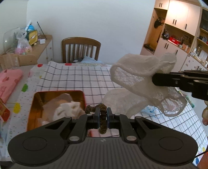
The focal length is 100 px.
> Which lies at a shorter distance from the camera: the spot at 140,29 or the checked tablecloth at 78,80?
the checked tablecloth at 78,80
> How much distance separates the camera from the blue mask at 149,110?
approx. 15.0 in
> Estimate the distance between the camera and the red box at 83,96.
approx. 12.6 in
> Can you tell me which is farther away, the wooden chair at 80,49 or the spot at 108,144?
the wooden chair at 80,49
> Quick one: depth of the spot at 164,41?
approx. 77.9 in
